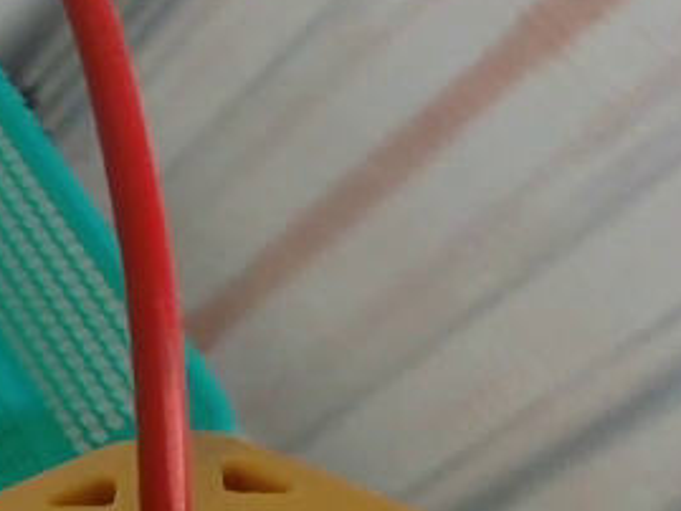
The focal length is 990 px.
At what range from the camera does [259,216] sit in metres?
0.797

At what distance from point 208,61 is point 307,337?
0.234 meters

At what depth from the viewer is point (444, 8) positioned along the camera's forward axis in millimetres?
714

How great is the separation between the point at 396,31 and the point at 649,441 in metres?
0.322

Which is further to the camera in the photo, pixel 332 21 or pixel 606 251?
pixel 332 21

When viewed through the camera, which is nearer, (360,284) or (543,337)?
(543,337)

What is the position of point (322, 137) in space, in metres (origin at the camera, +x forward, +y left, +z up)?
(0.765, 0.014, 0.090)

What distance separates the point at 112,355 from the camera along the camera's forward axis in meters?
0.583

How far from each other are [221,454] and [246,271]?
2.372 ft

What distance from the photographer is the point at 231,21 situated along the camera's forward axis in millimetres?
780

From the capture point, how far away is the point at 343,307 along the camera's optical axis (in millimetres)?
780

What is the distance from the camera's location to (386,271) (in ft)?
2.498

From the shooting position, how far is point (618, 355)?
70.7 cm

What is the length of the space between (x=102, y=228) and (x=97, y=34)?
0.534 metres

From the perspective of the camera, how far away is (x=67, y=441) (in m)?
0.592

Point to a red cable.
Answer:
(94, 39)

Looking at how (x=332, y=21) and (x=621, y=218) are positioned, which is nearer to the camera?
(x=621, y=218)

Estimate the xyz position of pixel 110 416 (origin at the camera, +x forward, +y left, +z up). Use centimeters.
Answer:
(58.4, 13.6, -9.5)
